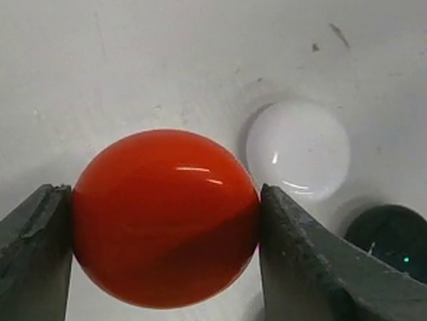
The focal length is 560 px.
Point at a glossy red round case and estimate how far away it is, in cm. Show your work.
Position in the image: (167, 246)
Endpoints: (73, 219), (258, 219)
Size in pixels = 258 − 73 = 185 px
Actual size ≈ 4.4 cm
Depth = focal length × actual size ÷ size in pixels = 560 × 4.4 ÷ 185 = 13.3 cm
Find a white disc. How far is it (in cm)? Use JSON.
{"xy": [297, 148], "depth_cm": 25.0}
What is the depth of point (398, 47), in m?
0.292
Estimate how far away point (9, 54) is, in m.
0.237
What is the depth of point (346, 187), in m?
0.273
